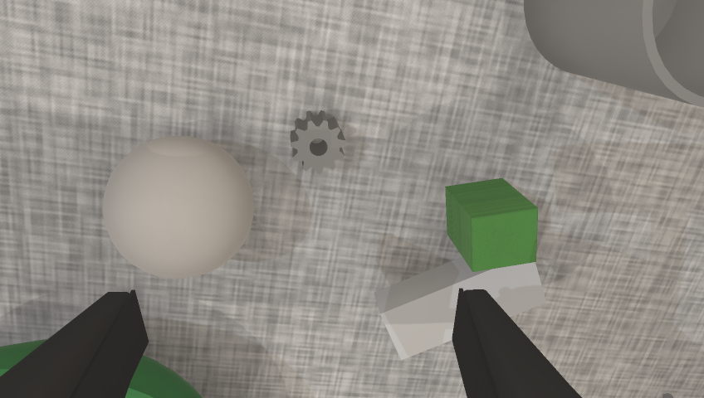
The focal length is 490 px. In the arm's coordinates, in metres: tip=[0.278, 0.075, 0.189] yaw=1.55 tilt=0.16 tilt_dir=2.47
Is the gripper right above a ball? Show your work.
Ball: pixel (178, 206)
Where the gripper would land: (294, 156)
Gap right in the picture ≈ -0.040 m
Gap up in the picture ≈ 0.000 m
Picture right, in the arm's axes = (cos(yaw), sin(yaw)) = (cos(1.55), sin(1.55)) = (0.021, 1.000)
Picture up, in the arm's axes = (-sin(yaw), cos(yaw)) = (-1.000, 0.021)
Move = gap right * picture right + gap up * picture up = -0.040 * (0.021, 1.000) + 0.000 * (-1.000, 0.021) = (-0.001, -0.040) m
Goal = tip + move = (0.278, 0.075) + (-0.001, -0.040) = (0.277, 0.035) m
Distance to move = sqrt((-0.001)^2 + (-0.040)^2) = 0.040 m
Lined up (within 0.02 m)? 0.040 >= 0.02, so no
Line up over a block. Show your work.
Block: pixel (491, 224)
Where the gripper would land: (294, 156)
Gap right in the picture ≈ 0.081 m
Gap up in the picture ≈ -0.019 m
Picture right, in the arm's axes = (cos(yaw), sin(yaw)) = (cos(1.55), sin(1.55)) = (0.021, 1.000)
Picture up, in the arm's axes = (-sin(yaw), cos(yaw)) = (-1.000, 0.021)
Move = gap right * picture right + gap up * picture up = 0.081 * (0.021, 1.000) + (-0.019) * (-1.000, 0.021) = (0.021, 0.081) m
Goal = tip + move = (0.278, 0.075) + (0.021, 0.081) = (0.299, 0.156) m
Distance to move = sqrt(0.021^2 + 0.081^2) = 0.084 m
Lined up already (within 0.02 m)? 0.084 >= 0.02, so no
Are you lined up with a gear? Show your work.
Gear: pixel (320, 149)
Where the gripper would land: (294, 156)
Gap right in the picture ≈ 0.012 m
Gap up in the picture ≈ 0.006 m
Picture right, in the arm's axes = (cos(yaw), sin(yaw)) = (cos(1.55), sin(1.55)) = (0.021, 1.000)
Picture up, in the arm's axes = (-sin(yaw), cos(yaw)) = (-1.000, 0.021)
Move = gap right * picture right + gap up * picture up = 0.012 * (0.021, 1.000) + 0.006 * (-1.000, 0.021) = (-0.006, 0.012) m
Goal = tip + move = (0.278, 0.075) + (-0.006, 0.012) = (0.272, 0.087) m
Distance to move = sqrt((-0.006)^2 + 0.012^2) = 0.013 m
Lined up (within 0.02 m)? 0.013 < 0.02, so yes
